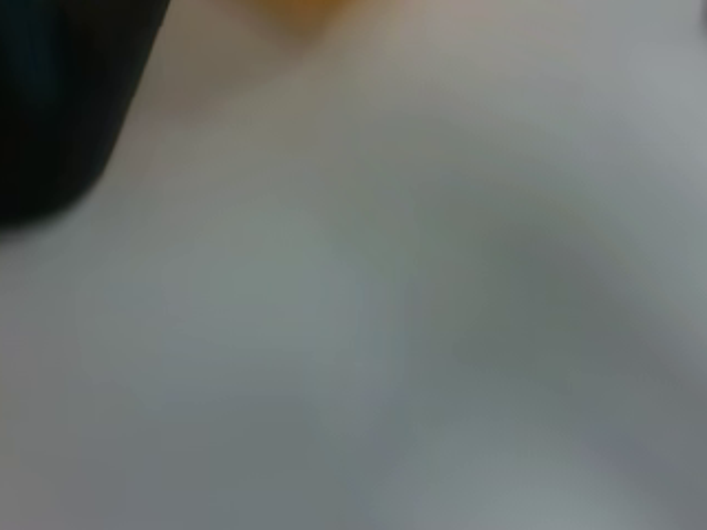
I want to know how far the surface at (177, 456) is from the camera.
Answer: about 0.338 meters
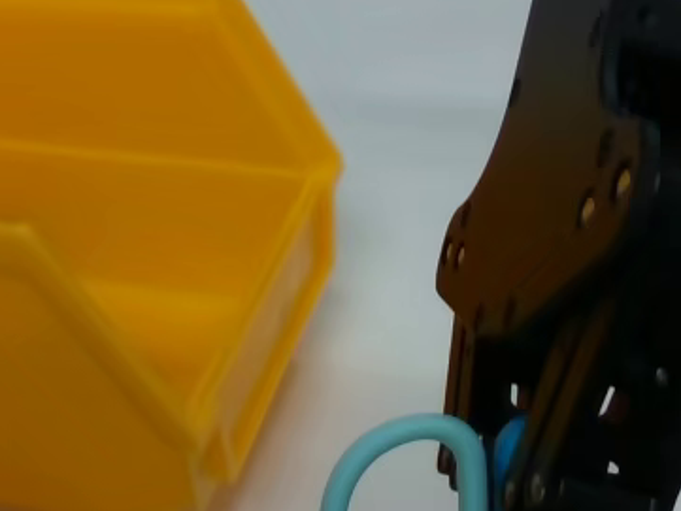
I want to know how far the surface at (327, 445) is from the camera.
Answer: about 0.365 meters
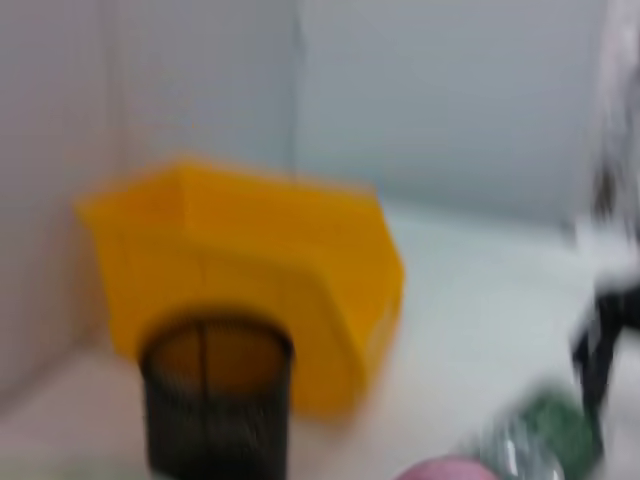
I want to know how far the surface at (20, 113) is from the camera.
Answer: about 0.389 meters
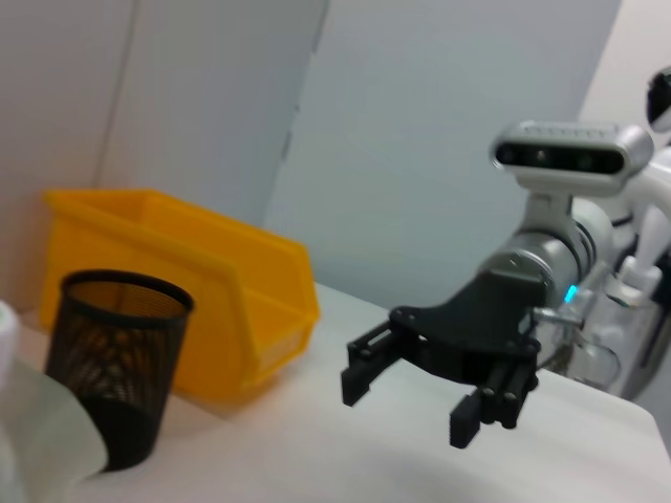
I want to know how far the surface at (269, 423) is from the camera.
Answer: about 0.508 meters
